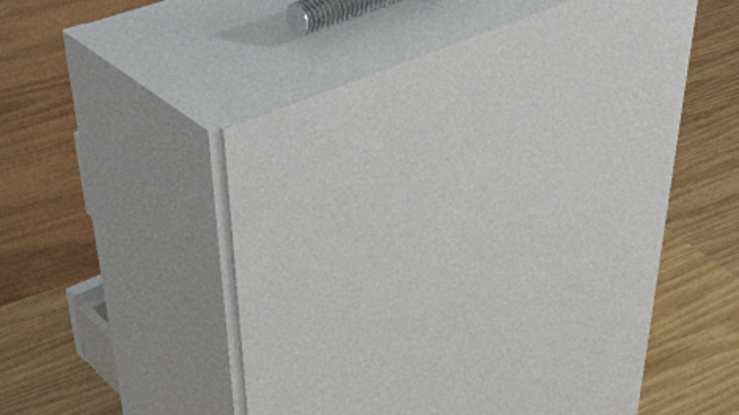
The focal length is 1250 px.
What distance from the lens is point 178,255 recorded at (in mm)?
713

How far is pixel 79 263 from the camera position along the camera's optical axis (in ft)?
5.237

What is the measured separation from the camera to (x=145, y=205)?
2.378 feet

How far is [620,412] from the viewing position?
1.027 m

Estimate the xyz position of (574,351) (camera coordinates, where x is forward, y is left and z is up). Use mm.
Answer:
(939, -154, -108)

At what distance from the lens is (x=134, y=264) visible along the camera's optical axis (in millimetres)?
771

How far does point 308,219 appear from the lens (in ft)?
2.283

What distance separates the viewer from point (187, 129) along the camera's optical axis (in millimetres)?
646

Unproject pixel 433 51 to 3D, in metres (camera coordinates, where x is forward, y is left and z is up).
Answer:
(0.704, -0.036, 0.088)

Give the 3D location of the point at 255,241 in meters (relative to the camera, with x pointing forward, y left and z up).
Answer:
(0.677, 0.061, -0.018)

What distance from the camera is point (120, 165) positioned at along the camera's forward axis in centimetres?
73.4

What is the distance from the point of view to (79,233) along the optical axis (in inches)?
62.03
